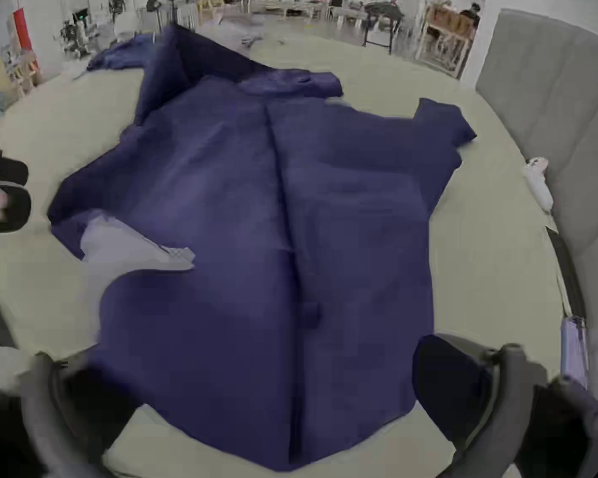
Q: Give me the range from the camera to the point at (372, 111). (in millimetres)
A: Maybe 349 mm.
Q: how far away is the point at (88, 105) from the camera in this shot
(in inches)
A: It's roughly 13.0 in from the lens.
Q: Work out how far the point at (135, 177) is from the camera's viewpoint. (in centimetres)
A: Somewhere near 20.5 cm.
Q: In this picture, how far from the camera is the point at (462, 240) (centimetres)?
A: Roughly 22.5 cm.
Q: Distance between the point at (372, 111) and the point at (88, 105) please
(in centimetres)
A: 59.4 cm or so.
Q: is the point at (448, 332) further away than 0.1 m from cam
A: Yes
